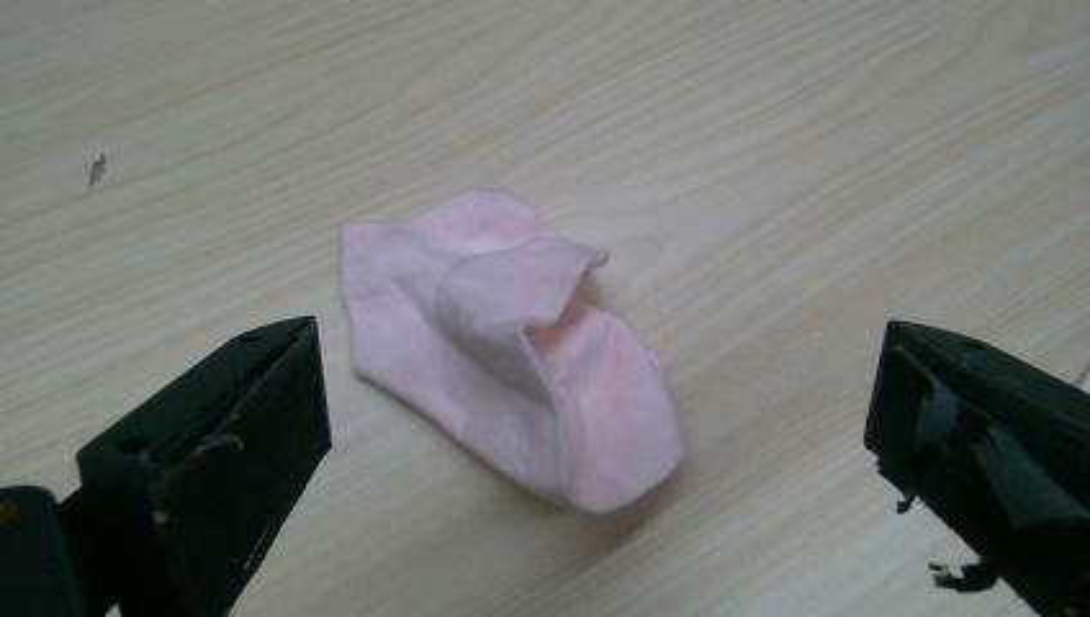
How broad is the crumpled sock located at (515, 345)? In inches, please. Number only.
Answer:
3
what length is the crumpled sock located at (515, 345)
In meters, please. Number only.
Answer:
0.14
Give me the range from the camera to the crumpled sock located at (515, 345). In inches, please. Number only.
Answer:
6
